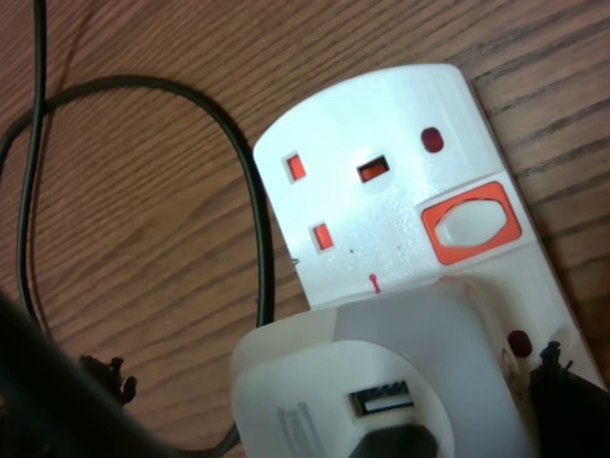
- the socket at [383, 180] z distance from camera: 4 inches
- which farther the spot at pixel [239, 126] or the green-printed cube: no green-printed cube visible
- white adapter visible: true
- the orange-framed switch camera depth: 4 inches
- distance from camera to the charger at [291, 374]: 4 inches
